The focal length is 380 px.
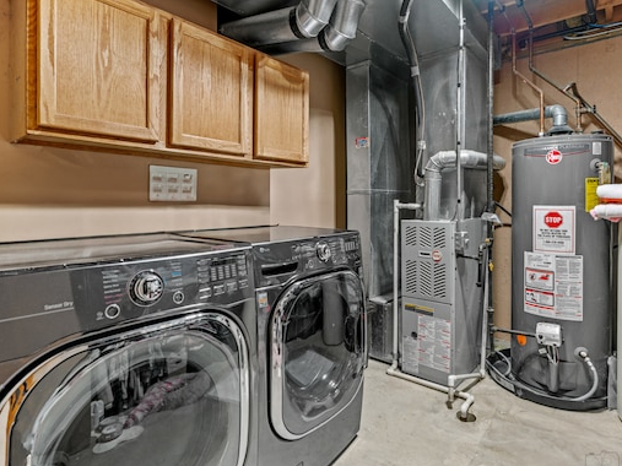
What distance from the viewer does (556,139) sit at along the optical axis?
7.33 ft

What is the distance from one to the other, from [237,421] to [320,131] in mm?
2258

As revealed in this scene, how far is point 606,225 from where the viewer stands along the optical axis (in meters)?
2.19

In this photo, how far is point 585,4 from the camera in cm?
254

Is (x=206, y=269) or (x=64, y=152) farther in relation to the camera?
(x=64, y=152)

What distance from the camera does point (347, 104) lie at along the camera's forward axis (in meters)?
3.08

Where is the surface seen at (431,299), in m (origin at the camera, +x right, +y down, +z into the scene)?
(0.81, 0.45, 2.51)

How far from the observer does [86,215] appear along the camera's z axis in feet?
5.72

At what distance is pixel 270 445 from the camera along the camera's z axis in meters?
1.44

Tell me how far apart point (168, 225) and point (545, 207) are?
2221mm

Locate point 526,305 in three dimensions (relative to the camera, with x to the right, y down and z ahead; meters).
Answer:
(1.39, 0.47, 2.36)

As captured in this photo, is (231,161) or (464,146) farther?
(464,146)

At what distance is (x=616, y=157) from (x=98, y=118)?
3322 mm

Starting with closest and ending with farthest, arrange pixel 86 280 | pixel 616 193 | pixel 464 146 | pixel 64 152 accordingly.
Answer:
pixel 86 280, pixel 64 152, pixel 616 193, pixel 464 146

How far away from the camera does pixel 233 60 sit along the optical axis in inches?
73.6

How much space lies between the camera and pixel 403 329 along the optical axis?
2685mm

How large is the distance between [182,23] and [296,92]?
73cm

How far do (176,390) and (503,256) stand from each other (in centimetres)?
294

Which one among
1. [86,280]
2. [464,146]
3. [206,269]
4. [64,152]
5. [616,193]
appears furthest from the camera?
[464,146]

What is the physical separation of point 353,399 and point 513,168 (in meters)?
1.82

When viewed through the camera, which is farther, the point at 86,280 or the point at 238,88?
the point at 238,88

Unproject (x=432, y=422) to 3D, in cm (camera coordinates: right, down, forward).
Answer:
(69, 106, 210)

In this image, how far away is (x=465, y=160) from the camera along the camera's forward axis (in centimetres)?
247
